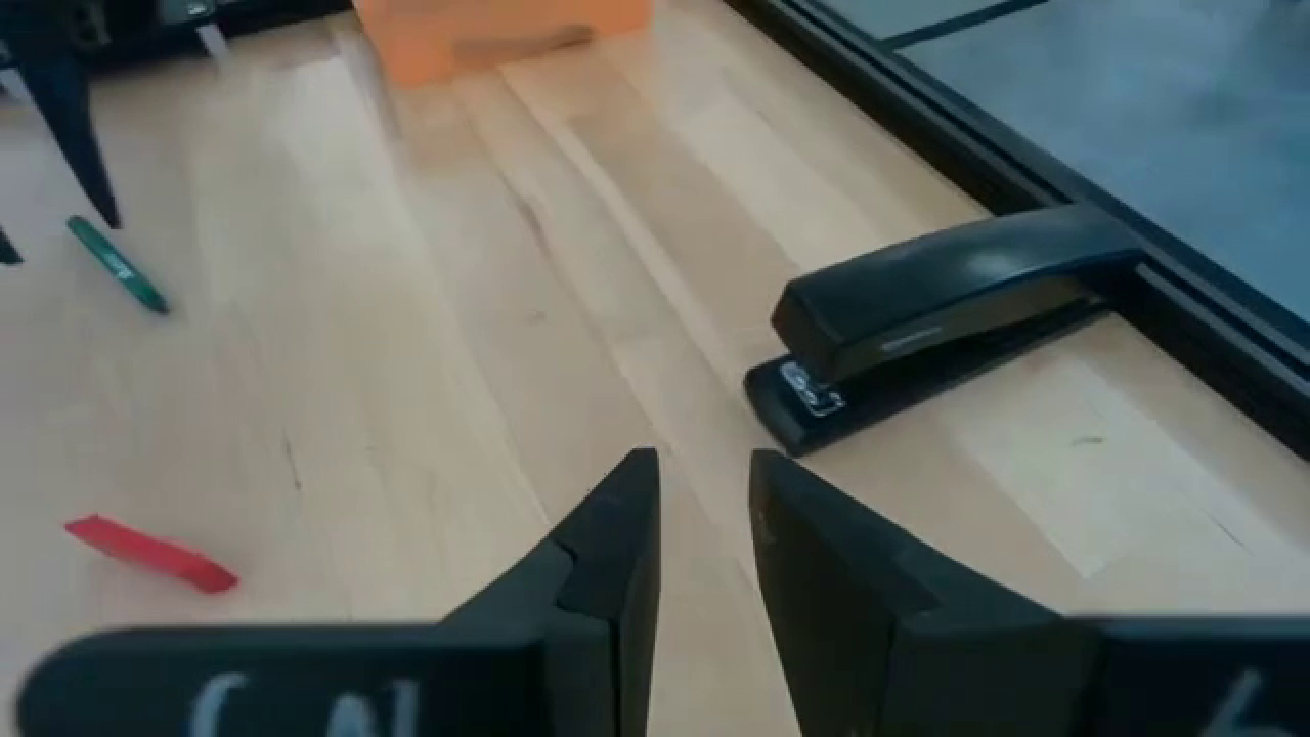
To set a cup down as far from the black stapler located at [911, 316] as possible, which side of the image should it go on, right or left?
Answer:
left
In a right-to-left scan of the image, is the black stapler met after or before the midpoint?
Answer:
before
